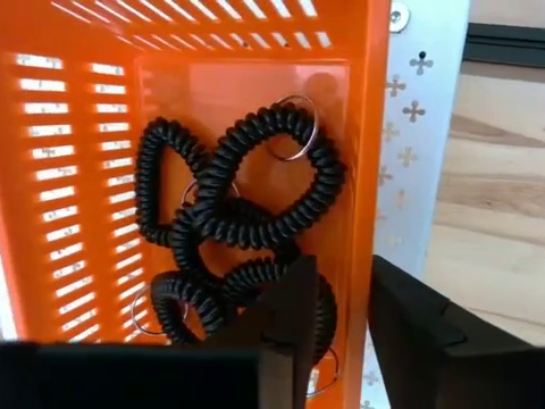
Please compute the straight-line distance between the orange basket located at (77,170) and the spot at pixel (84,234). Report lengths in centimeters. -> 3 cm
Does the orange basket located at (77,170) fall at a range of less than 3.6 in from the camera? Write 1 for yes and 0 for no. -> 0
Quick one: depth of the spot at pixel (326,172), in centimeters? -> 14 cm
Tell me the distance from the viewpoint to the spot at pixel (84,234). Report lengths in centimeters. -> 16 cm
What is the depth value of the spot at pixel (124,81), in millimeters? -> 166 mm
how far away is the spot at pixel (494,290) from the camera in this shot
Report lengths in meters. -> 0.26 m
